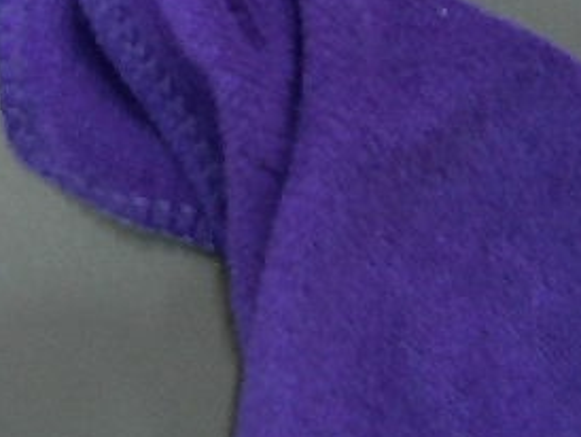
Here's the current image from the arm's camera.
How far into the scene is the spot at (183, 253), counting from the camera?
Roughly 16.1 cm from the viewpoint.
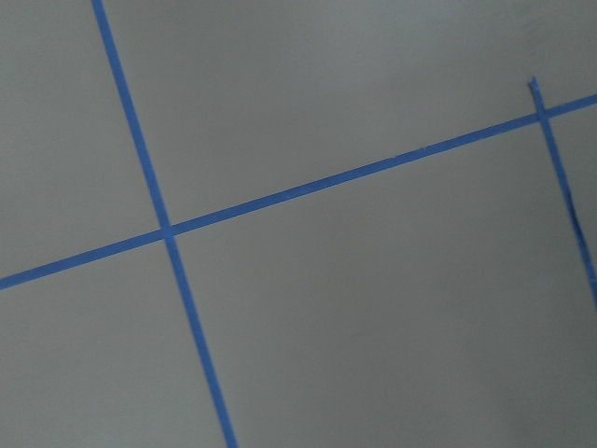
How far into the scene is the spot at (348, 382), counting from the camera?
Roughly 42.7 cm from the viewpoint.
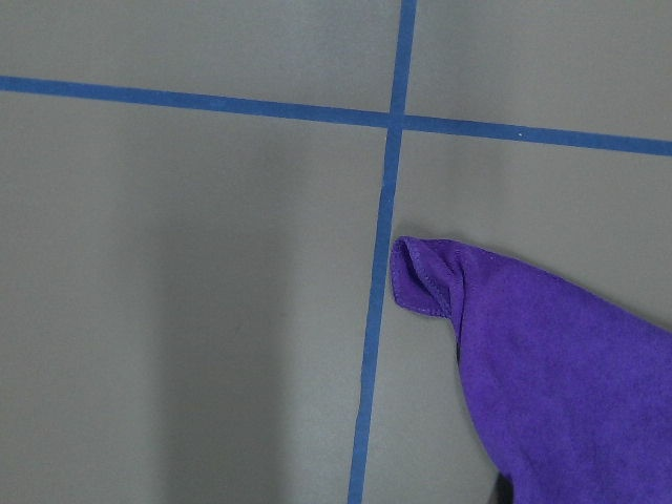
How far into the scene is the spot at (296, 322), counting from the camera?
Roughly 33.4 cm from the viewpoint.
